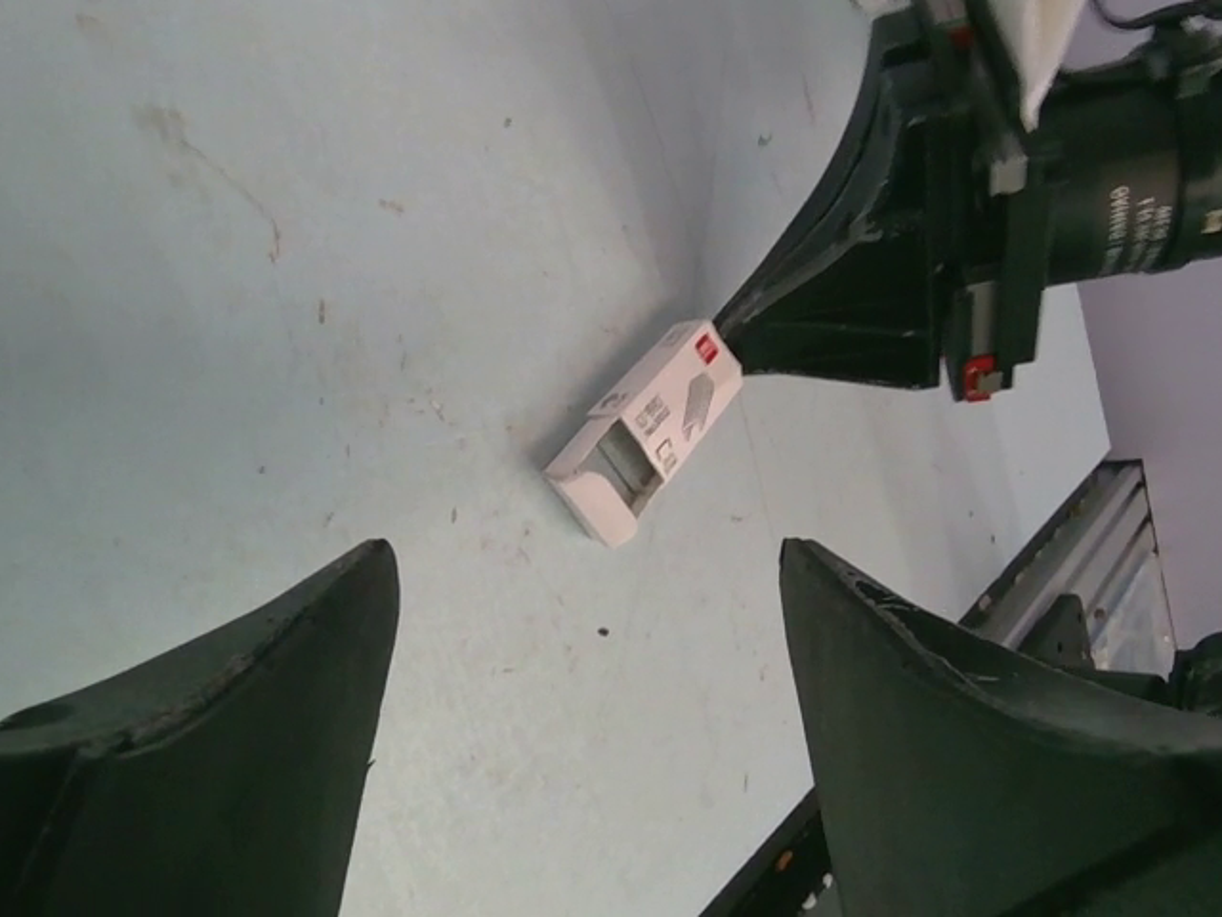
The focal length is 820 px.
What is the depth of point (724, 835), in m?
0.286
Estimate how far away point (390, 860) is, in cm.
20.2
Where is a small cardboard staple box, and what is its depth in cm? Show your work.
Position in the image: (634, 444)
Edges: (607, 395), (686, 455)
Size in the image = sqrt((686 - 607)**2 + (455 - 395)**2) = 99 px
Physical size ~ 3.2 cm
Distance = focal length * physical size / size in the image = 820 * 3.2 / 99 = 26.5 cm
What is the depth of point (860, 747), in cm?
10.5
